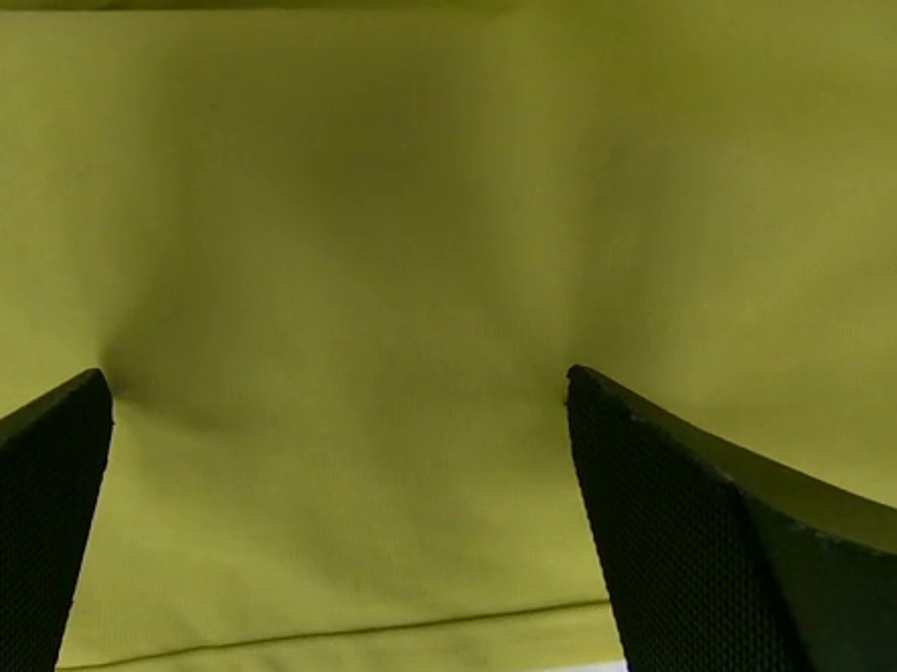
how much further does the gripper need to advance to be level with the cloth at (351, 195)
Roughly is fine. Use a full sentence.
To be level with the cloth at (351, 195), the gripper must still advance 2 cm.
